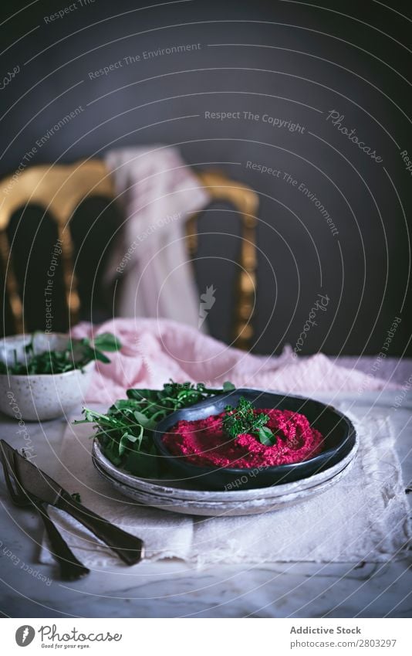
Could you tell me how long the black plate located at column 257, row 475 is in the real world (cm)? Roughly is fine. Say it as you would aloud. nineteen centimetres
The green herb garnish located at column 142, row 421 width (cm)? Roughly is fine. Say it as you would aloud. nine centimetres
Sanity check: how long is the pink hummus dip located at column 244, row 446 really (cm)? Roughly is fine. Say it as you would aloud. fifteen centimetres
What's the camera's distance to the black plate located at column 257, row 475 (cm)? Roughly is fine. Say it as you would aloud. eighty-eight centimetres
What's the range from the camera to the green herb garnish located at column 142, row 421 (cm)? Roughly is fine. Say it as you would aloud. one hundred centimetres
